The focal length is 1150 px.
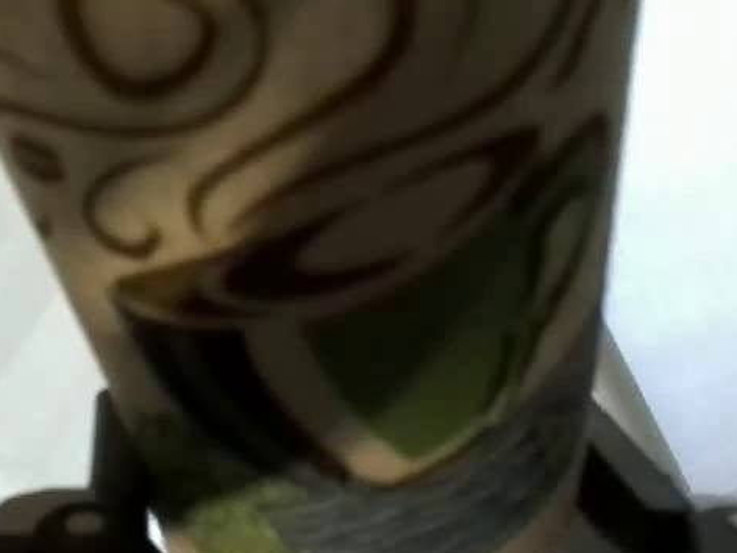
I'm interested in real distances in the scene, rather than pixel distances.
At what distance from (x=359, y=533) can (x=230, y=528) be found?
0.59 inches

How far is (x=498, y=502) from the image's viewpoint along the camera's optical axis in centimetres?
13.6

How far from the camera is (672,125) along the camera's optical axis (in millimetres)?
1132

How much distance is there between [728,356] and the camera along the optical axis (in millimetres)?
1306

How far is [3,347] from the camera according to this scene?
100.1 cm

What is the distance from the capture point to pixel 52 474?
108.0 centimetres

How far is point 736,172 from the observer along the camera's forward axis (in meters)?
1.182

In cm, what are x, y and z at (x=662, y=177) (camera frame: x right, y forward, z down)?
(26.6, 115.8, -9.1)

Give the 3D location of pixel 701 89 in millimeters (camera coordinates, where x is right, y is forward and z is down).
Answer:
(288, 1119, -165)

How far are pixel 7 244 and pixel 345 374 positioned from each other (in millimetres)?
900

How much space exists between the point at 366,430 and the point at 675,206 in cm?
110.1

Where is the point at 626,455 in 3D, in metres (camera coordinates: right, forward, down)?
(0.031, 0.150, 0.022)

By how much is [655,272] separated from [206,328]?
45.07 inches

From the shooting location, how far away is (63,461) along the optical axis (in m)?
1.076

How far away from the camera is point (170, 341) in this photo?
0.358 feet

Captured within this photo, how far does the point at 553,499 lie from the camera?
5.70 inches
